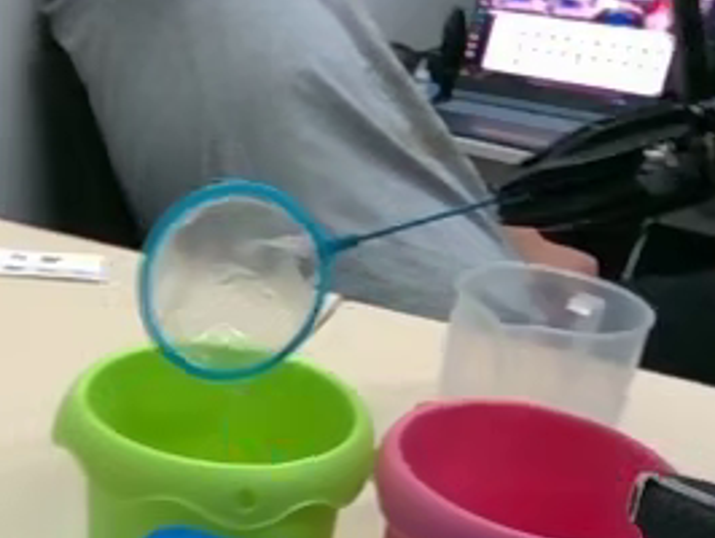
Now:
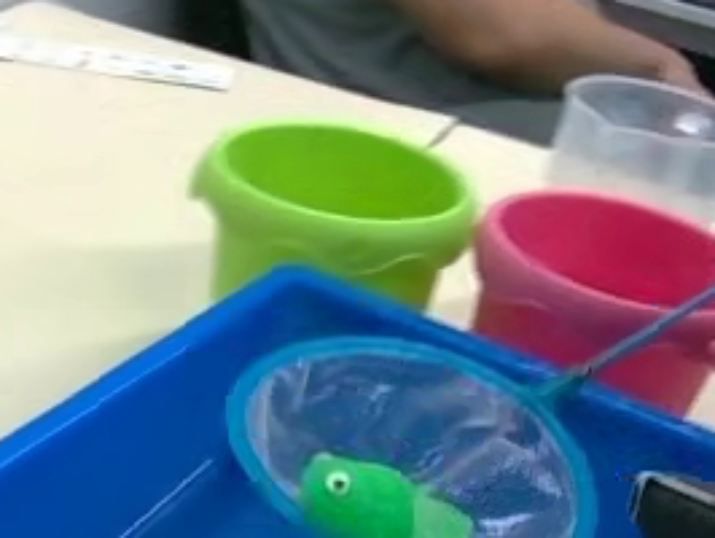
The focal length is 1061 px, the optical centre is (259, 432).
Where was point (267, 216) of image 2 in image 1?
[142, 467]
